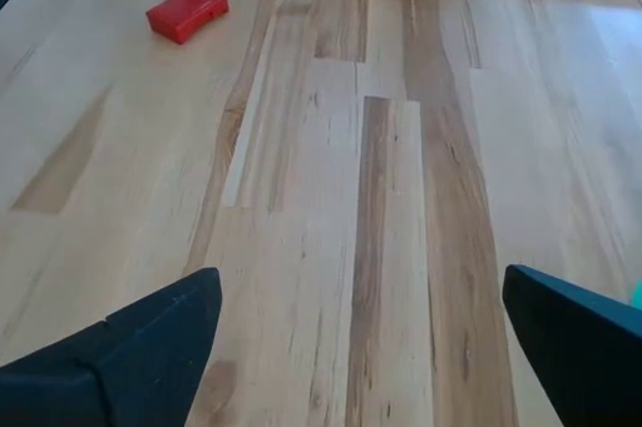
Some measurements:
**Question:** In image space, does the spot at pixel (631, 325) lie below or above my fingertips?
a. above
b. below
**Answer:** b. below

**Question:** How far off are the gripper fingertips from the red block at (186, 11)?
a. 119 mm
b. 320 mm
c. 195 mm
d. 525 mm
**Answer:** b. 320 mm

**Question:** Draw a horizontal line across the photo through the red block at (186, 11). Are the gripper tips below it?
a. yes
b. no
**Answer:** a. yes

